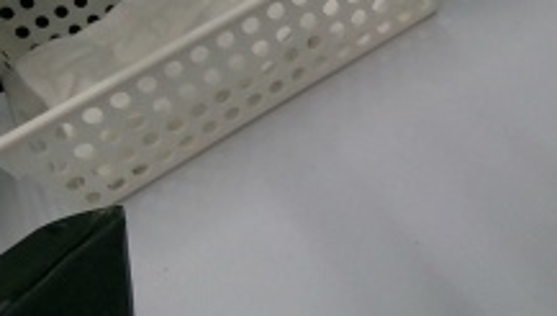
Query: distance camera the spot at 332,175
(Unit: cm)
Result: 28.2 cm.
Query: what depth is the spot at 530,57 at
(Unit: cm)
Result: 28.8 cm.
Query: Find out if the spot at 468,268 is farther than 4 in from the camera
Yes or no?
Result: Yes.
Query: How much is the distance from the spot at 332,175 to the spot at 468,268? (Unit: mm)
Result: 85 mm.
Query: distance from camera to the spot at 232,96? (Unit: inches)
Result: 11.8 in.
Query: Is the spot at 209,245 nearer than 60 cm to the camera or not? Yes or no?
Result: Yes.
